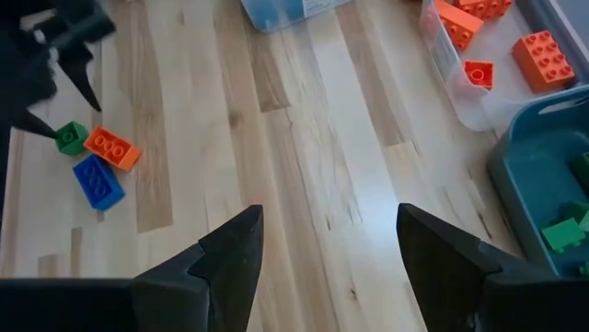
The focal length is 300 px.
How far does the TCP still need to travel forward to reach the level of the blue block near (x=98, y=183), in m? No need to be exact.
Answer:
0.24 m
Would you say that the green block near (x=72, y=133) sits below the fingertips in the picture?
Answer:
no
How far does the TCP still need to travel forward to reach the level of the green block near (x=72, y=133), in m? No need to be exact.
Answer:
0.29 m
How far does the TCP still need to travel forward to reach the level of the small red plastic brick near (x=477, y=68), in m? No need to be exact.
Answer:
0.27 m
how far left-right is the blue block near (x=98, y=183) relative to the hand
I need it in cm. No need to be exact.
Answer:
left 25 cm
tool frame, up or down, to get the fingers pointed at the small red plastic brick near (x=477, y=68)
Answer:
up
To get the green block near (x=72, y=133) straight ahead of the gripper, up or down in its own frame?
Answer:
down
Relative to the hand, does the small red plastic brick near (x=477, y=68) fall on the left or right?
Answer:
right
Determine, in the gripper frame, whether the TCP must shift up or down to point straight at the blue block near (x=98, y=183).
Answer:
down
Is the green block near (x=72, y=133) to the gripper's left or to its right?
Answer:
left
